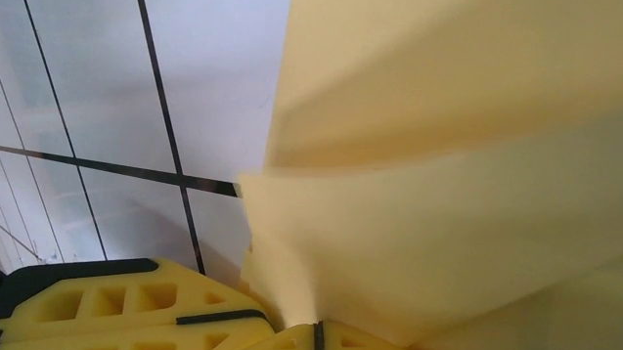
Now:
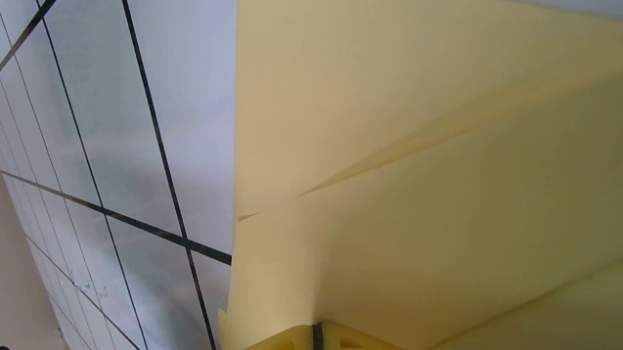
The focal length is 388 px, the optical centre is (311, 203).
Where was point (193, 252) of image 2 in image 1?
[188, 189]
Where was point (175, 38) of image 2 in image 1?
out of view
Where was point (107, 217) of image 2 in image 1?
[80, 169]
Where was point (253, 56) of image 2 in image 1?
out of view
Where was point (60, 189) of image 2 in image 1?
[22, 147]
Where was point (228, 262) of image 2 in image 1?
[233, 194]
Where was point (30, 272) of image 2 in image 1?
out of view
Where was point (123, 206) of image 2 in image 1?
[101, 152]
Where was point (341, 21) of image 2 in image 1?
out of view
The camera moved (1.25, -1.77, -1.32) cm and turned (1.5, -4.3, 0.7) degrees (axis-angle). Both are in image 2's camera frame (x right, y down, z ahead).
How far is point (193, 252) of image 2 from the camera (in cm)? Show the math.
In image 1: (188, 189)
Lens distortion: small
With the camera's turn undone = (188, 189) rotated by (-1.5, 4.3, -0.7) degrees = (219, 201)
Disparity in y = 201 - 252 = -51 px
Pixels from centre = 201 - 203 = -2 px
Depth = (focal length × move down - pixels from centre × move ahead) / disparity = (388 × (-1.77) - (-2) × (-1.32)) / (-51) = (-686.76 - 2.64) / (-51) = -689.4 / (-51) = 13.5 cm
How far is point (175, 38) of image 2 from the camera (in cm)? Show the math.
In image 1: out of view, so can't triangulate
Estimated depth ≈ 10.2 cm
